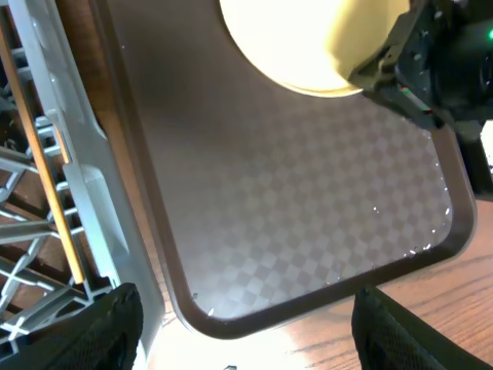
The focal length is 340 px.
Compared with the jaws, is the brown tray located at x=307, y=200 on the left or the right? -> right
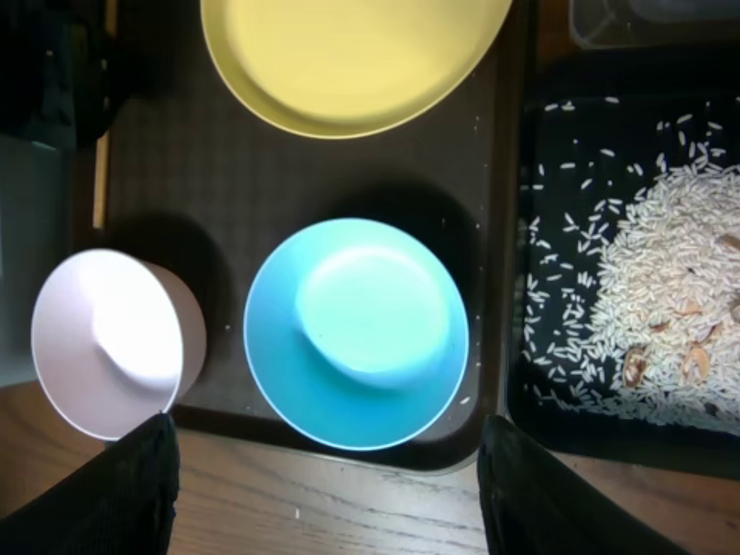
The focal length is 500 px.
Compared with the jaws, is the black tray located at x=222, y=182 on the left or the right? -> left
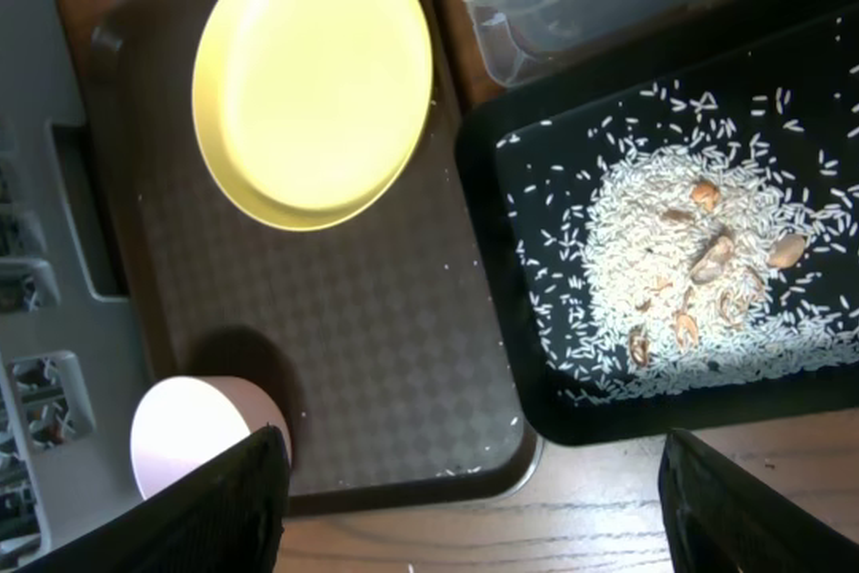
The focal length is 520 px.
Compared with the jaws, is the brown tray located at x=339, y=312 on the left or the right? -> left
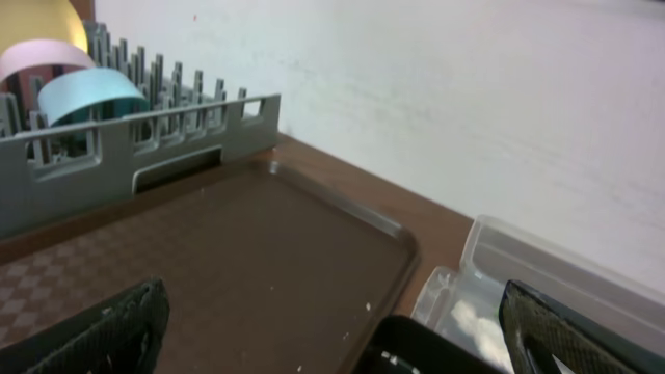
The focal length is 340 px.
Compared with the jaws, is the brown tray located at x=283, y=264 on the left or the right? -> left
